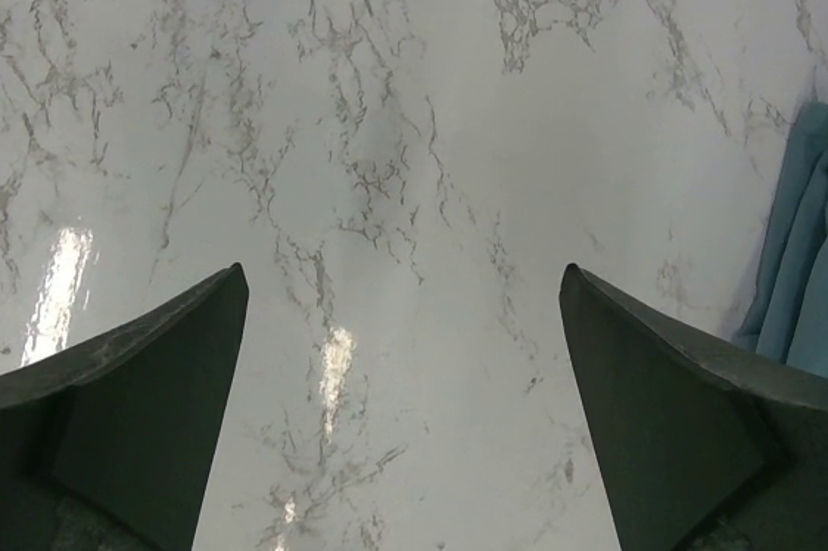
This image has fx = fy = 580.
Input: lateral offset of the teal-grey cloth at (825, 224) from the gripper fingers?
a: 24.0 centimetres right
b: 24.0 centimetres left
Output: a
